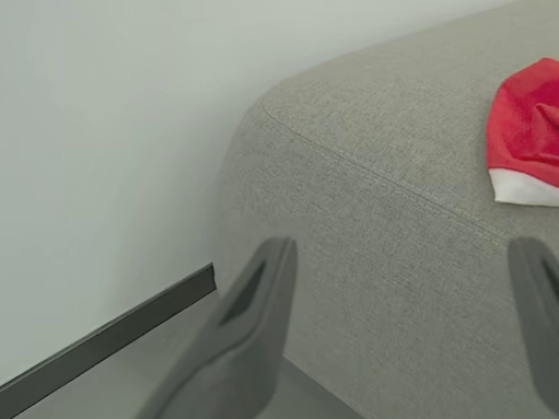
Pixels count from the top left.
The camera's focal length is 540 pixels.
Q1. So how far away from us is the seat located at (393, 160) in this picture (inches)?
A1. ~14.7 inches

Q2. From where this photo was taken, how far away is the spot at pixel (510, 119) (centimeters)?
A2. ~35.1 centimeters

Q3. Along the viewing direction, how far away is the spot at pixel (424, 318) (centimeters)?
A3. ~35.7 centimeters

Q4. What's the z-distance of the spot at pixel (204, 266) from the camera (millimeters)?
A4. ~708 millimeters

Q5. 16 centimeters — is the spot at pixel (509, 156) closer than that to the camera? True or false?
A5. false

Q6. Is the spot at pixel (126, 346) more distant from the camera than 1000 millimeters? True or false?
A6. false

